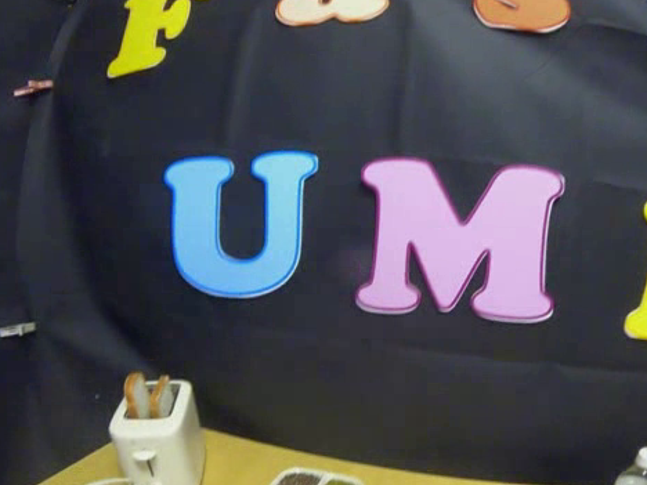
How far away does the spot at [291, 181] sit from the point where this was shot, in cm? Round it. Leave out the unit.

83

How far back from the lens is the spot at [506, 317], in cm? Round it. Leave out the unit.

73

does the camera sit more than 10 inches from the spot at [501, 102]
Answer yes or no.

Yes.

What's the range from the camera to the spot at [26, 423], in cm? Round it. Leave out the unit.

91

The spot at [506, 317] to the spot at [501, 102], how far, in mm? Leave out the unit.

439

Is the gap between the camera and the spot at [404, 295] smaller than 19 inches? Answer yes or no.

No.

